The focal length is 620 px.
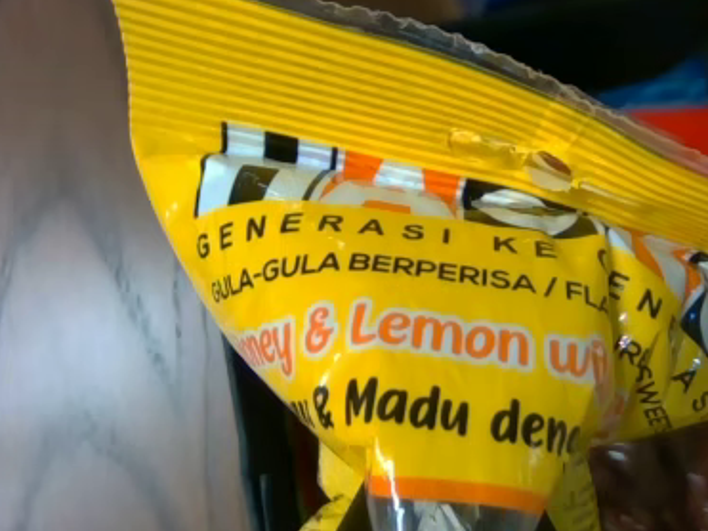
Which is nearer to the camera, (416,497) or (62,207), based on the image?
(416,497)

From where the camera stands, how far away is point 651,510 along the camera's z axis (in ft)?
0.572

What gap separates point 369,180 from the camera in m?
0.085

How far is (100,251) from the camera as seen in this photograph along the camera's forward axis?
0.263m

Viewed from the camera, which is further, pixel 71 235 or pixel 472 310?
pixel 71 235

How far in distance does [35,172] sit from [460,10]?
7.50 inches

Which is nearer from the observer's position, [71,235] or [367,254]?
[367,254]

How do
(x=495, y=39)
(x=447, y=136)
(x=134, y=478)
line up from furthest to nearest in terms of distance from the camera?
(x=134, y=478), (x=495, y=39), (x=447, y=136)

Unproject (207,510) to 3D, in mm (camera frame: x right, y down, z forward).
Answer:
(-54, 93, 242)

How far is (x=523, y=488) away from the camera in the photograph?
6.2 cm

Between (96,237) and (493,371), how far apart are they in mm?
232

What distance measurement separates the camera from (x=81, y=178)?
269 millimetres

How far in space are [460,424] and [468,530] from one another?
1.0cm

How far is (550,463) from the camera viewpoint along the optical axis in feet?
0.208

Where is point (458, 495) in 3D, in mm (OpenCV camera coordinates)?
(11, 23, 60)

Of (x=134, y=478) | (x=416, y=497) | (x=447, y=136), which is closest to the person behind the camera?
(x=416, y=497)

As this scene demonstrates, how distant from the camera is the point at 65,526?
0.247 meters

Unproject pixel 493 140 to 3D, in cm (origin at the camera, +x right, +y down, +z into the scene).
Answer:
(1.9, -1.7, 8.1)

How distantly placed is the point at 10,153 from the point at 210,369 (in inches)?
4.85

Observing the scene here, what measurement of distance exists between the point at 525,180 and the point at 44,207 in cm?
23.7

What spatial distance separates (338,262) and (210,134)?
2.9cm

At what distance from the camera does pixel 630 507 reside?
0.581 ft

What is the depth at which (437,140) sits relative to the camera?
0.270ft
